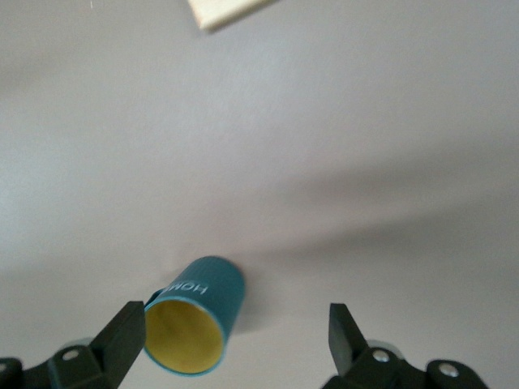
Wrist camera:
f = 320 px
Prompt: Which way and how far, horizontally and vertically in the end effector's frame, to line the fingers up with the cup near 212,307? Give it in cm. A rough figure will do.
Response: 3 cm left, then 5 cm down

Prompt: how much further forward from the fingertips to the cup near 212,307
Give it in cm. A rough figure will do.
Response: 10 cm

